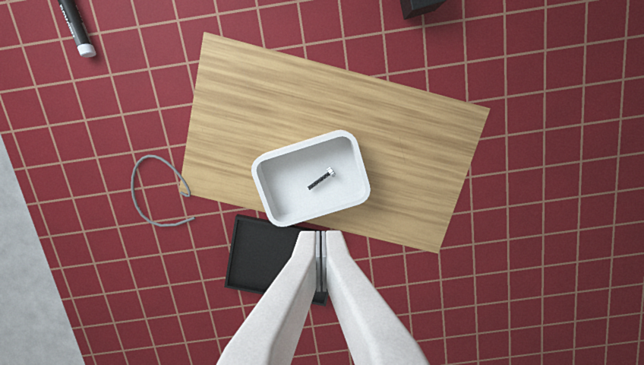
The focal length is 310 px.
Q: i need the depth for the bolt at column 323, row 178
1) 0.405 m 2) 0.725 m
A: 1
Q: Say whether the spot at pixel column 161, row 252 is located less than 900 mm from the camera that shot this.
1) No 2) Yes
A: 2
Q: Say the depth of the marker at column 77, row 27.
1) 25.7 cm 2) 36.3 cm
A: 2
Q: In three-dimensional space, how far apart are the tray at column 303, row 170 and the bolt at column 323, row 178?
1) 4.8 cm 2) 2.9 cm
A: 2
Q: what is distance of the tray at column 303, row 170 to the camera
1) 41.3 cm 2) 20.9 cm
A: 1
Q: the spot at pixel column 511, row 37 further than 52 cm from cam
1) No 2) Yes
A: 1
